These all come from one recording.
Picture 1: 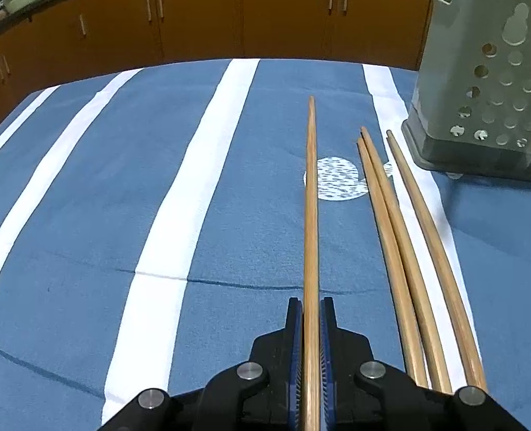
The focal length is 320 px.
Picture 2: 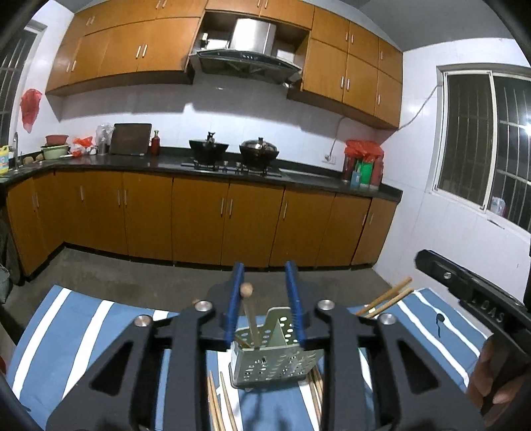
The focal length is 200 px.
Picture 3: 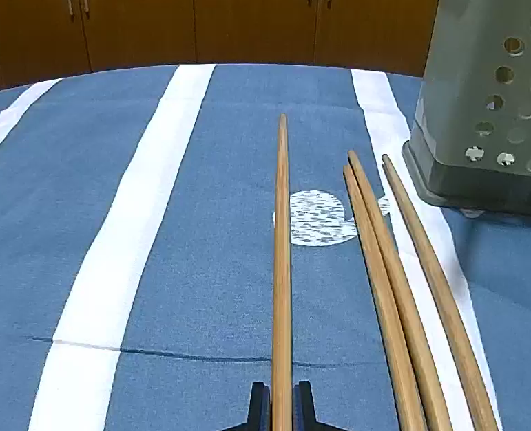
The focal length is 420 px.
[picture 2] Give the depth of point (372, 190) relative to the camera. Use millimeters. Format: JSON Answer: {"answer_mm": 1739}
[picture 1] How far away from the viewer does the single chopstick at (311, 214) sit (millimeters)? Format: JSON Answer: {"answer_mm": 158}
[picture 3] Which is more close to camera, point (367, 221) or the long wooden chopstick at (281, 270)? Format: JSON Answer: {"answer": "long wooden chopstick at (281, 270)"}
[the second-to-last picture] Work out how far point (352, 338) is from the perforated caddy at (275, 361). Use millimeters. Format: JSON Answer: {"answer_mm": 209}
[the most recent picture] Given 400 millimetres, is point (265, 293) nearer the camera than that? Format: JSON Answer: {"answer": true}
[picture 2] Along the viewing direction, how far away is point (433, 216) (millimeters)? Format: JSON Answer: {"answer_mm": 1268}
